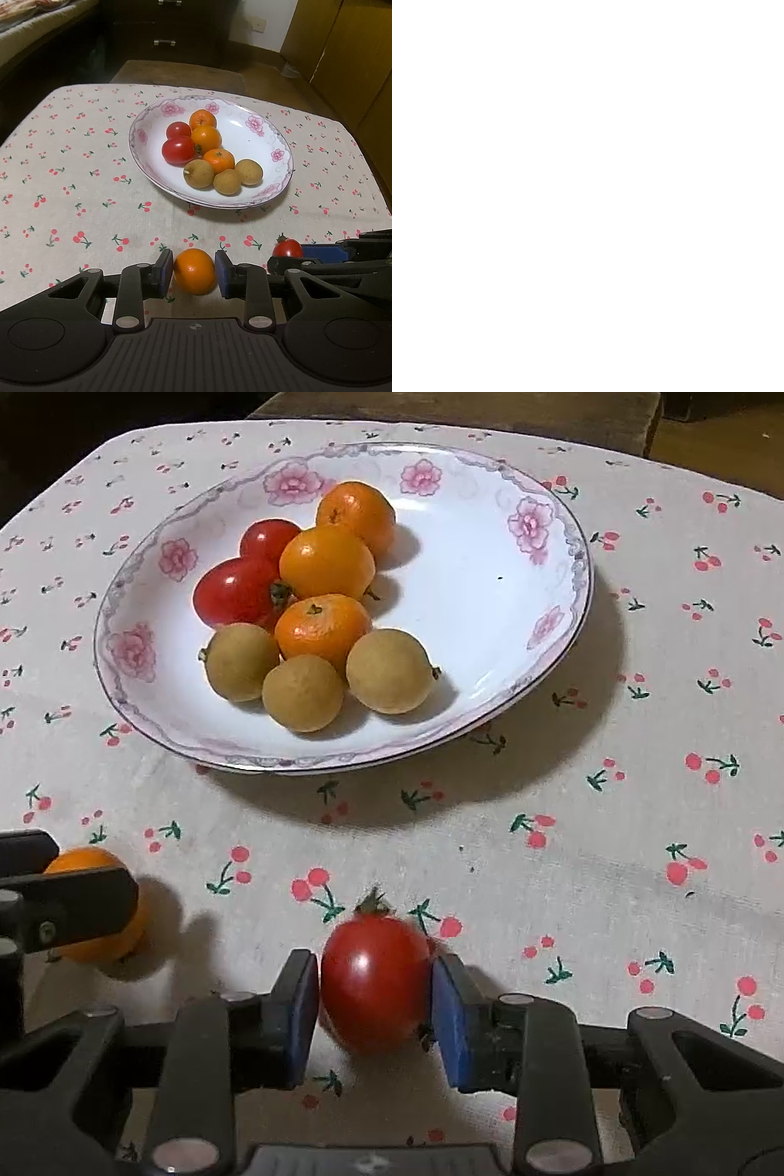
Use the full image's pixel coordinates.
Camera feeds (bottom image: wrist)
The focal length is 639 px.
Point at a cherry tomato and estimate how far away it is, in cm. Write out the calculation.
Pixel: (376, 985)
Endpoints: (332, 1029), (422, 931)
Apparent span = sqrt((422 - 332)^2 + (1029 - 931)^2) = 133 px
Real span ≈ 3.1 cm
Depth = focal length * real span / apparent span = 639 * 3.1 / 133 = 14.9 cm
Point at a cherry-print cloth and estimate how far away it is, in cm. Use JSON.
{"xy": [750, 705], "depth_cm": 20.1}
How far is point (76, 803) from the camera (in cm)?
22.7
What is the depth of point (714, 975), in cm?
16.1
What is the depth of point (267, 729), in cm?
21.6
